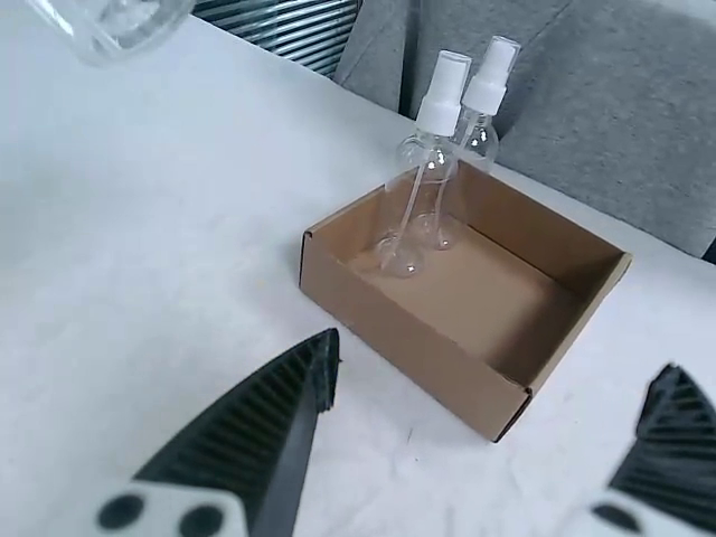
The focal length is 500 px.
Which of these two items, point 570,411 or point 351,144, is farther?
point 351,144

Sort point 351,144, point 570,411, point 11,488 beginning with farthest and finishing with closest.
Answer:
point 351,144
point 570,411
point 11,488

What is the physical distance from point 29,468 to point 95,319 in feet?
0.275

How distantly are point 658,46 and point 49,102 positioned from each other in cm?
46.7

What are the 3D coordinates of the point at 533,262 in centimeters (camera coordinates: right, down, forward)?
(12.6, -0.5, 38.9)

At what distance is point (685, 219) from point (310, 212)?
1.007 ft

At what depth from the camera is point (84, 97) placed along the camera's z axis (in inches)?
16.70

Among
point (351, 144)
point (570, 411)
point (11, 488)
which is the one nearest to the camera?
point (11, 488)

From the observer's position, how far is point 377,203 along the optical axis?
34.5 centimetres

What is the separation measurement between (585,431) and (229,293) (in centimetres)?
23.2

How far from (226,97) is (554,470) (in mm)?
409

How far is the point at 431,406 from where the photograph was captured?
291mm

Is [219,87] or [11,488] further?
[219,87]

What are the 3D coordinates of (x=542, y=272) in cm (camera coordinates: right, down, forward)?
(13.4, 0.3, 39.3)

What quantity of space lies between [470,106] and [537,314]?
0.153 meters

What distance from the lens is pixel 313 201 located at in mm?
396

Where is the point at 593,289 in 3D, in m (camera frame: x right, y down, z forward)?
(0.160, 0.015, 0.361)

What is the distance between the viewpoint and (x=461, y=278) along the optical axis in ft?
1.222

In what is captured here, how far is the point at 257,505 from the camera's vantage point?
0.078m

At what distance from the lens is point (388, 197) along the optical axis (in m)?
0.336

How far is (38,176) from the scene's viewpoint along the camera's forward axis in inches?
13.72

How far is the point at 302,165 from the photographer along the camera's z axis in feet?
1.398
